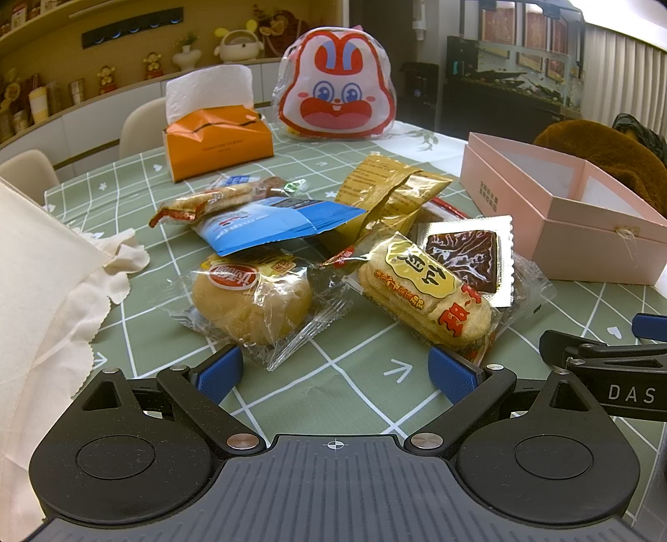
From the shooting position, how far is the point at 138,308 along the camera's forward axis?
0.181 m

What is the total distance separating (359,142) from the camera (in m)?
0.489

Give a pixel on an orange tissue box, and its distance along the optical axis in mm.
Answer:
[217,137], 370 mm

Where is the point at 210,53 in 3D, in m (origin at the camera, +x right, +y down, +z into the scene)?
(-0.558, -1.001, 1.065)

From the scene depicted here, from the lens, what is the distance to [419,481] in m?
0.048

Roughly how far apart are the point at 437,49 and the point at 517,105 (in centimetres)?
74.7

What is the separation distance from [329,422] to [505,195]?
231 millimetres

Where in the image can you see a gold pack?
[388, 196]

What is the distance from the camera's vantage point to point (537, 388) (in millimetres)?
78

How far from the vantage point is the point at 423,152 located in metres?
0.452

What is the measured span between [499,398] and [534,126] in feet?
6.837

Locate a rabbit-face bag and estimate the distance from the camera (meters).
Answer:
(336, 96), 0.457 meters

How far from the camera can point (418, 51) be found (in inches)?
74.51

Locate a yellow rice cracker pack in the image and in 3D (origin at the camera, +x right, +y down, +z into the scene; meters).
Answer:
(425, 292), at (0.046, 0.008, 0.153)

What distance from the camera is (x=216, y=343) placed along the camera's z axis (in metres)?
0.164

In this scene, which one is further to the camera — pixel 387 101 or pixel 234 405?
pixel 387 101

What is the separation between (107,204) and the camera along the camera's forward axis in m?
0.333

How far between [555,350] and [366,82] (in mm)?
493

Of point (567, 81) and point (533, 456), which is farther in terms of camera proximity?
point (567, 81)

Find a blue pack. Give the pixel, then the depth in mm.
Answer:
[275, 225], 176 mm

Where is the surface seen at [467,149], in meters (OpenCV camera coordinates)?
(0.156, -0.148, 0.323)

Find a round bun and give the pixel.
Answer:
(250, 300)

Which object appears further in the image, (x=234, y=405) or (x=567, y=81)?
(x=567, y=81)
